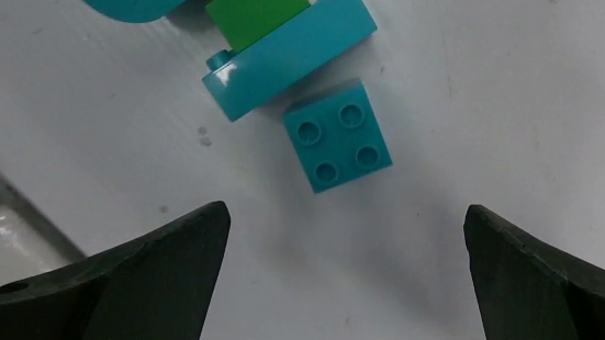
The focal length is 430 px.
- In a y-up frame laid over the photo, is the y component of the offset vector from the square teal brick at pixel (x=337, y=149) toward the long teal brick at pixel (x=291, y=53) negative or positive?
- positive
- Scanning this photo from bottom to top, which do you reach first, the square teal brick at pixel (x=337, y=149) or the long teal brick at pixel (x=291, y=53)?
- the square teal brick
